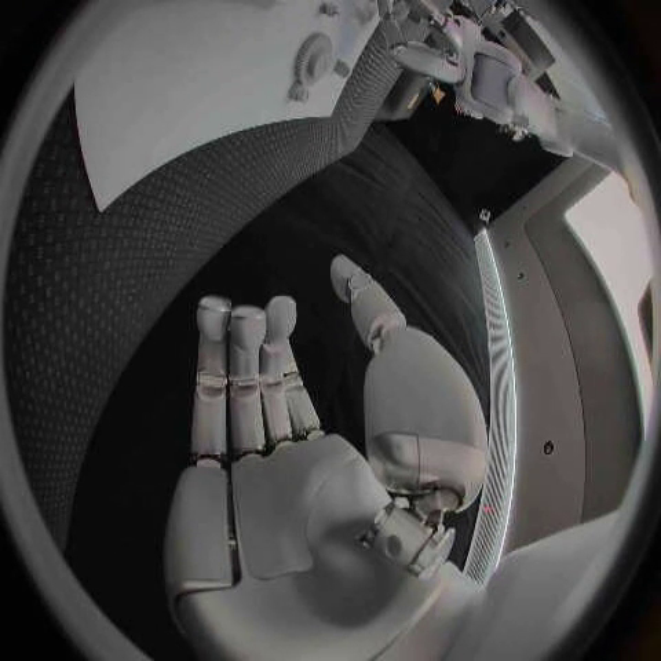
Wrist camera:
Pixel (183, 278) appears at a camera distance of 21.1 centimetres.
Taking depth into account, pixel (183, 278) and pixel (168, 255) are 5.7 centimetres apart.
Between pixel (256, 142) and pixel (477, 329), the nearer to the camera turns out to be pixel (256, 142).
The z-distance from the camera to pixel (333, 152) is 44.9 centimetres.
Measured point to point, pixel (256, 142) and pixel (328, 331) are 52.3 centimetres apart.
From the camera's viewpoint, the closer of pixel (168, 255) and pixel (426, 325) is pixel (168, 255).
The scene depth at pixel (328, 331) is 65.6 centimetres.
